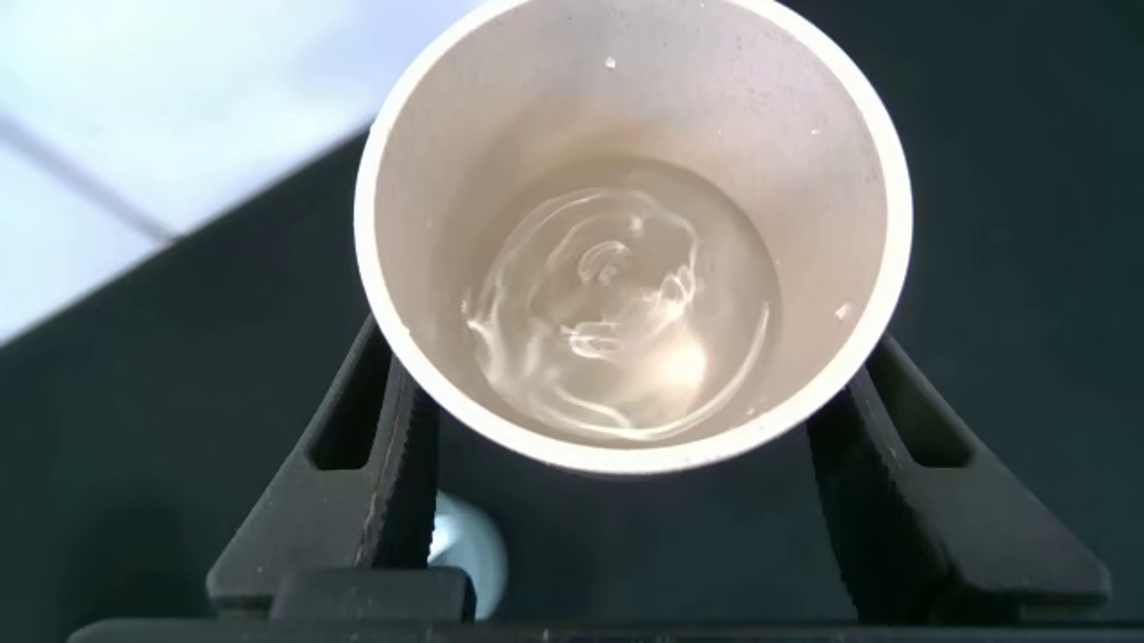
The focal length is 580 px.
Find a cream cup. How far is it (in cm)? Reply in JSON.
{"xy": [630, 108], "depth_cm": 11.4}
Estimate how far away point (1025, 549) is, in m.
0.068
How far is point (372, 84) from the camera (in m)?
0.360
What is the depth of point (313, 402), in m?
0.329
